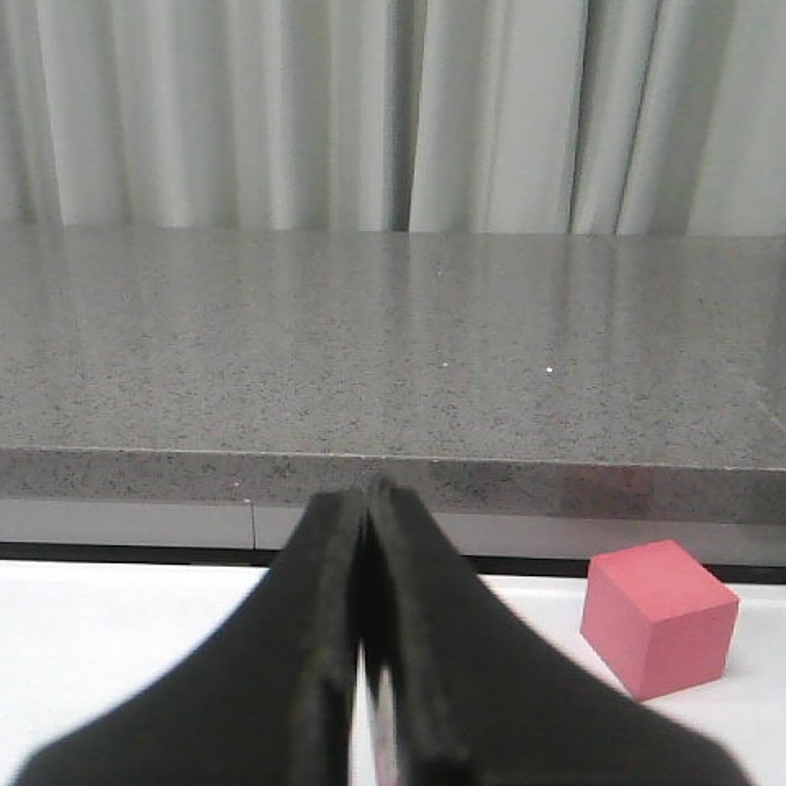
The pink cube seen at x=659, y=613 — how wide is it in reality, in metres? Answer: The physical width of the pink cube seen at x=659, y=613 comes out to 0.09 metres.
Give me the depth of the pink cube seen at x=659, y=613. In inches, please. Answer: The pink cube seen at x=659, y=613 has a depth from the camera of 18 inches.
